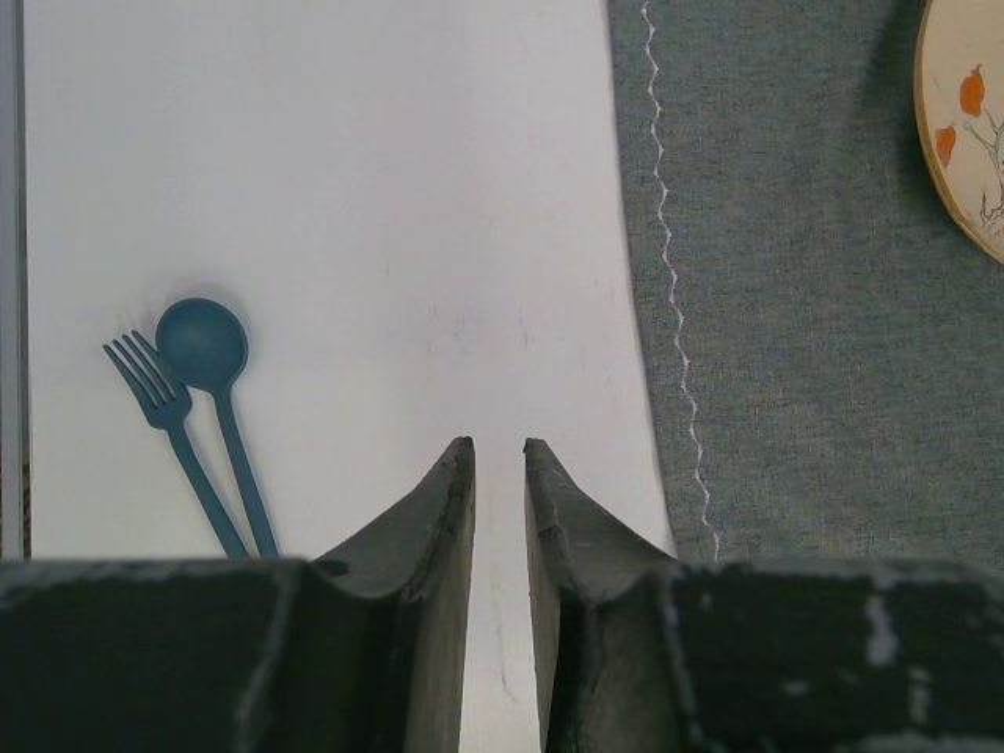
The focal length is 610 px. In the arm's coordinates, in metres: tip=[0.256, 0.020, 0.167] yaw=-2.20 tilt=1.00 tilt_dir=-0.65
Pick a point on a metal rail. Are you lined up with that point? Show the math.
Metal rail: at (13, 283)
Where the gripper would land if lowered straight down: (495, 452)
Offset right in the picture ≈ -0.254 m
Offset up in the picture ≈ 0.090 m
Picture right, in the arm's axes = (cos(yaw), sin(yaw)) = (cos(-2.20), sin(-2.20)) = (-0.589, -0.808)
Picture up, in the arm's axes = (-sin(yaw), cos(yaw)) = (0.808, -0.589)
Move = offset right * picture right + offset up * picture up = -0.254 * (-0.589, -0.808) + 0.090 * (0.808, -0.589) = (0.222, 0.152) m
Target = tip + move = (0.256, 0.020) + (0.222, 0.152) = (0.478, 0.172) m
Distance to move = sqrt(0.222^2 + 0.152^2) = 0.269 m
Lined up (within 0.02 m)? 0.269 >= 0.02, so no
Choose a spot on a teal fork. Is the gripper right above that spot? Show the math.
Teal fork: at (157, 392)
Where the gripper would land if lowered straight down: (495, 452)
Offset right in the picture ≈ -0.166 m
Offset up in the picture ≈ 0.030 m
Picture right, in the arm's axes = (cos(yaw), sin(yaw)) = (cos(-2.20), sin(-2.20)) = (-0.589, -0.808)
Picture up, in the arm's axes = (-sin(yaw), cos(yaw)) = (0.808, -0.589)
Move = offset right * picture right + offset up * picture up = -0.166 * (-0.589, -0.808) + 0.030 * (0.808, -0.589) = (0.122, 0.116) m
Target = tip + move = (0.256, 0.020) + (0.122, 0.116) = (0.378, 0.136) m
Distance to move = sqrt(0.122^2 + 0.116^2) = 0.168 m
Lined up (within 0.02 m)? 0.168 >= 0.02, so no
